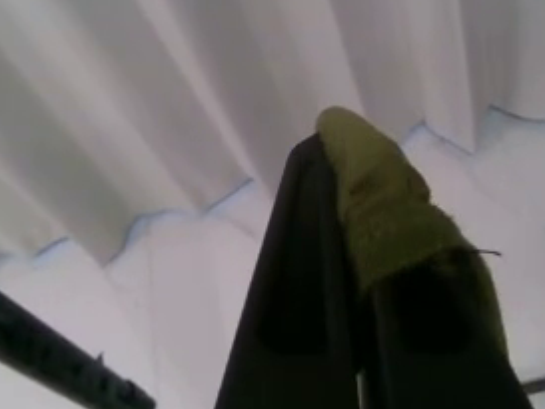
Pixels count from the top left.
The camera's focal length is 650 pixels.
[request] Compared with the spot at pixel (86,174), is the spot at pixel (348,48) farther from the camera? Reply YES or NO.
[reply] NO
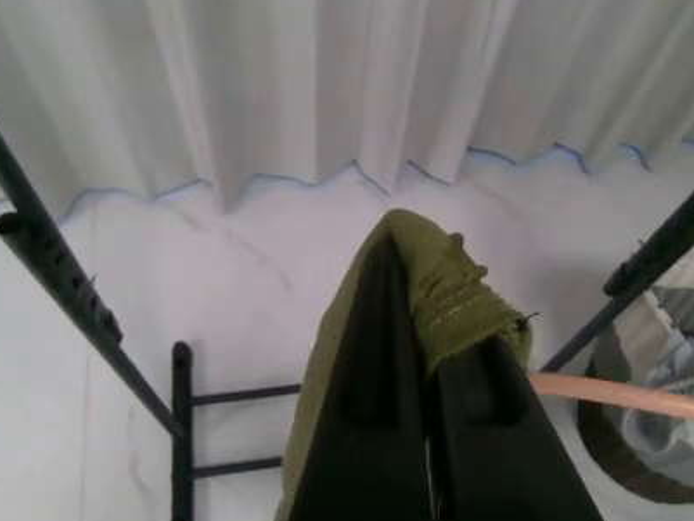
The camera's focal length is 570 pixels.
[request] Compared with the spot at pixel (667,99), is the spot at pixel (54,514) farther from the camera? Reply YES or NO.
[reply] NO
